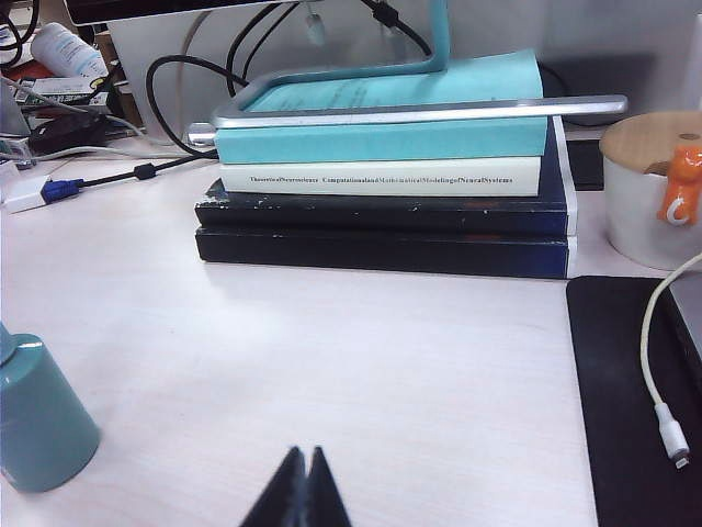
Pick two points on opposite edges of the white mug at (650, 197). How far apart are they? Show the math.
Actual size ≈ 11.2 cm
Endpoints: (650, 112), (650, 267)
Size in the image = 267 − 112 = 155 px
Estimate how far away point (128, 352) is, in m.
0.341
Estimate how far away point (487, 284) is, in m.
0.355
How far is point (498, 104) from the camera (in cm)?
36.2
